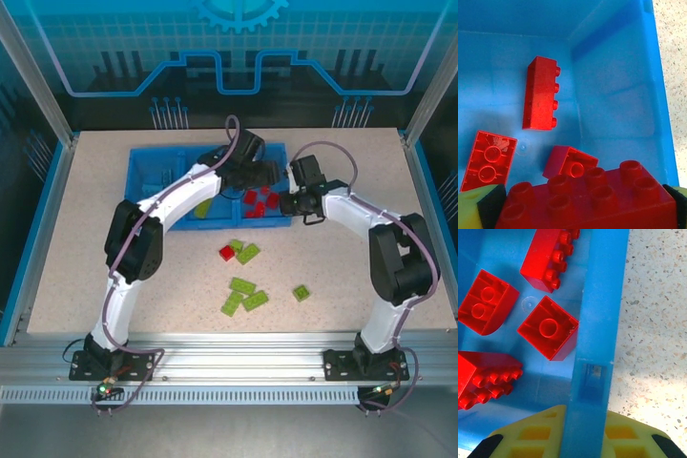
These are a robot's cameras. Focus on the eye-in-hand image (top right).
**Need the left-right offset of the red brick at pixel (586, 203) wrt the fingertips.**
0.001 m right

